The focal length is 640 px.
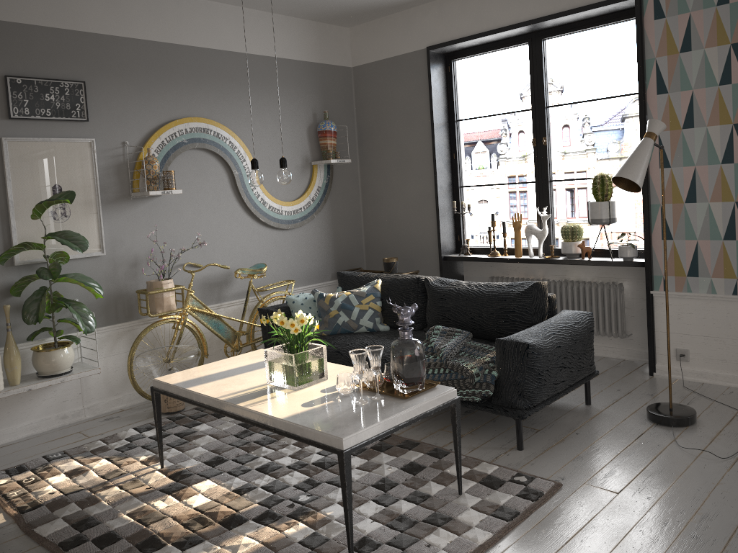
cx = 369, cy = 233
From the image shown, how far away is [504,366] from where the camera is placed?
132 inches

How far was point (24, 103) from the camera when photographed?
4045mm

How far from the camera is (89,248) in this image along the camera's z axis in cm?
434

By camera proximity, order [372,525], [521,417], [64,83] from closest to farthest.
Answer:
[372,525]
[521,417]
[64,83]

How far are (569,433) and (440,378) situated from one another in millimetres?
773

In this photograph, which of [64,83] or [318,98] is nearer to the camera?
[64,83]

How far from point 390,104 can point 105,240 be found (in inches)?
110

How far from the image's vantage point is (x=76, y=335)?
14.0ft

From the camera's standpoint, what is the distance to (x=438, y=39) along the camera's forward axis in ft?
17.9

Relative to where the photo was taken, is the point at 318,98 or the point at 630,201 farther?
the point at 630,201

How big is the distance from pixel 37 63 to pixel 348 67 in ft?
9.41

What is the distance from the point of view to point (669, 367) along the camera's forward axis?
361 cm

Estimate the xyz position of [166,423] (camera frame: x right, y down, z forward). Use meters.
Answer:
(-1.29, 1.22, 4.07)

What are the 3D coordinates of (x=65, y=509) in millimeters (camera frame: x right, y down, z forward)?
(-1420, 1294, 2982)

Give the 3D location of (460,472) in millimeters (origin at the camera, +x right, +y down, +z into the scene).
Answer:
(411, 1081, 2872)

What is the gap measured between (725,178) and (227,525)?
11.6ft

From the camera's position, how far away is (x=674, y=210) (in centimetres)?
427

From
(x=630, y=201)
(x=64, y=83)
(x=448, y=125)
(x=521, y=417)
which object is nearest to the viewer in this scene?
(x=521, y=417)

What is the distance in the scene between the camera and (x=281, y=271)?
557 centimetres

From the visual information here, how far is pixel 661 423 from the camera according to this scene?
355 centimetres

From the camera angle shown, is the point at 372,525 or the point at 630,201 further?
the point at 630,201

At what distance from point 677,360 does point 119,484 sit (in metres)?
3.56

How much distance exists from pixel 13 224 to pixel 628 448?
12.5 ft
